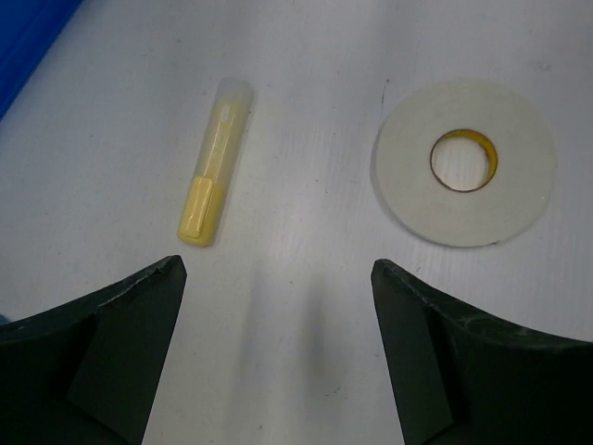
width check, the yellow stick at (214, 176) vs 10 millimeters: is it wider Yes.
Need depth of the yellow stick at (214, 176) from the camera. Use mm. 242 millimeters.
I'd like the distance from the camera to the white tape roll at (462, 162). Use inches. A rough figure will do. 9 inches.
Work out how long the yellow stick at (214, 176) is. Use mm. 118 millimeters.
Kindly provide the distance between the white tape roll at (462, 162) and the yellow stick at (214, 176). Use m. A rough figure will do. 0.16 meters.
